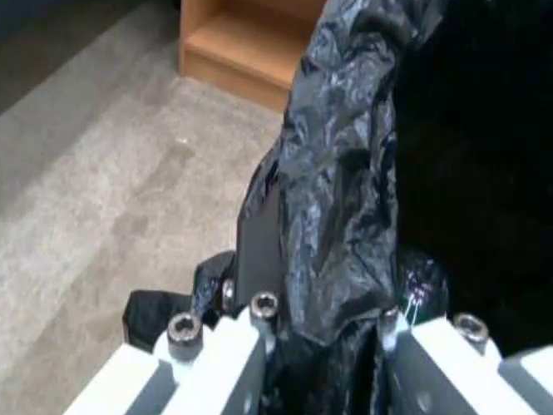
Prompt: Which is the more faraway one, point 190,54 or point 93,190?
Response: point 190,54

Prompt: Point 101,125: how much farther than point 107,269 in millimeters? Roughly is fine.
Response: roughly 195 mm

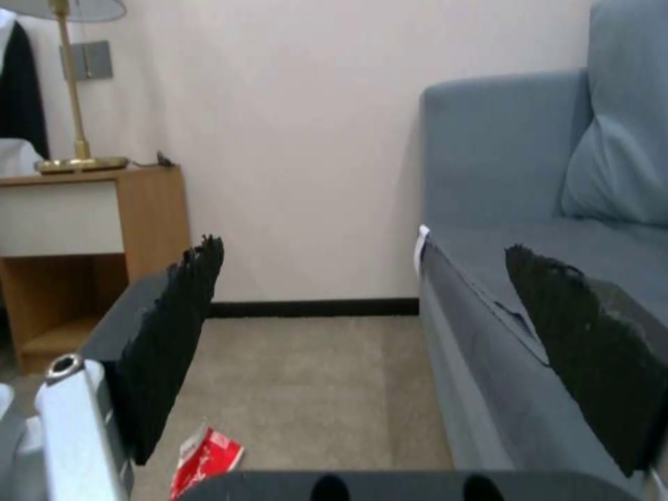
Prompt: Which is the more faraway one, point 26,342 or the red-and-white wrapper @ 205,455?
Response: point 26,342

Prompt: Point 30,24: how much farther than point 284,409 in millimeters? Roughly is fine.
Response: roughly 349 mm

